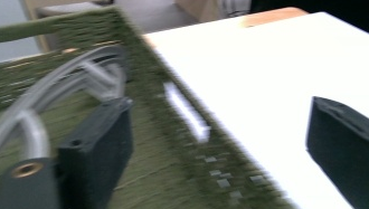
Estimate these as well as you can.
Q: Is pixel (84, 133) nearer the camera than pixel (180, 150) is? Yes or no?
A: yes
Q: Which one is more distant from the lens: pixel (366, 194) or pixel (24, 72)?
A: pixel (24, 72)
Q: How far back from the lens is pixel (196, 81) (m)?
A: 0.409
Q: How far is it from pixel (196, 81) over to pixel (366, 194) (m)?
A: 0.349
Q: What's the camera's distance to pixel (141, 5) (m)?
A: 2.058
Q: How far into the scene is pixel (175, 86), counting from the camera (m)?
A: 0.222
